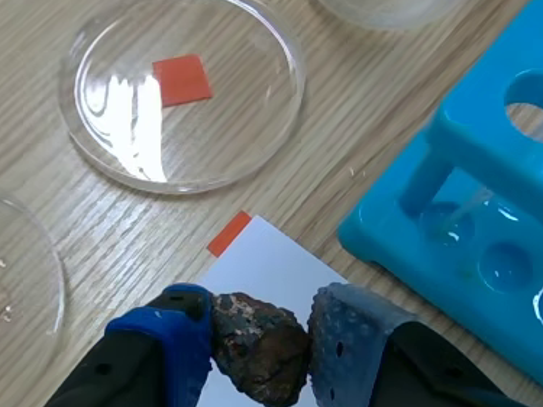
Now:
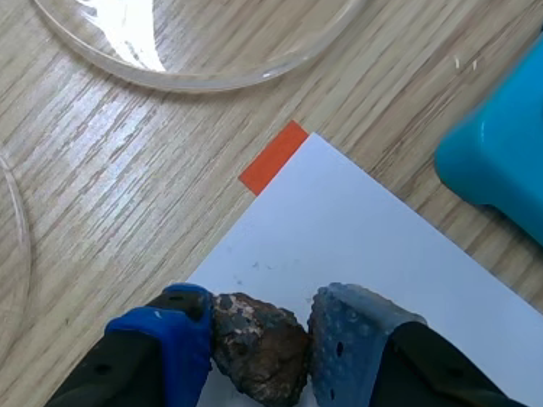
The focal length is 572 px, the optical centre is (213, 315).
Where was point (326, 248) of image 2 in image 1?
[265, 291]
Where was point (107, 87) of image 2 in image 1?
[119, 192]
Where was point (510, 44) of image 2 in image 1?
[386, 159]
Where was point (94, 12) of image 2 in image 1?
[111, 145]
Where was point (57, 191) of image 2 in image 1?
[85, 258]
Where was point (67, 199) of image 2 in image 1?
[91, 262]
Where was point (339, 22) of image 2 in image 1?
[272, 148]
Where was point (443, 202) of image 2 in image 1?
[344, 260]
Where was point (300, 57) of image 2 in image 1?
[247, 170]
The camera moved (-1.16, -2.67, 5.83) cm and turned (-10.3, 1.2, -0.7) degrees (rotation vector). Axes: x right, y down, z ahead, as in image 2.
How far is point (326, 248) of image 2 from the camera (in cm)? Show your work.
Same point in image 1: (265, 291)
Lens distortion: small
Corrected for the turn = (265, 291) rotated by (10.3, -1.2, 0.7) degrees = (255, 187)
Disparity in x = 255 - 326 = -71 px
Pixels from centre = 255 - 213 = 42 px
Depth = (focal length * move right - pixels from centre * move ahead) / disparity = (572 * (-1.16) - 42 * 5.83) / (-71) = (-663.52 - 244.86) / (-71) = -908.38 / (-71) = 12.8 cm
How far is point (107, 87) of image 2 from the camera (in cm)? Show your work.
Same point in image 1: (119, 192)
Lens distortion: small
Corrected for the turn = (119, 192) rotated by (10.3, -1.2, 0.7) degrees = (103, 77)
Disparity in y = 77 - 87 = -10 px
Pixels from centre = 77 - 315 = -238 px
Depth = (focal length * move down - pixels from centre * move ahead) / disparity = (572 * (-2.67) - (-238) * 5.83) / (-10) = (-1527.24 - (-1387.54)) / (-10) = -139.7 / (-10) = 14.0 cm
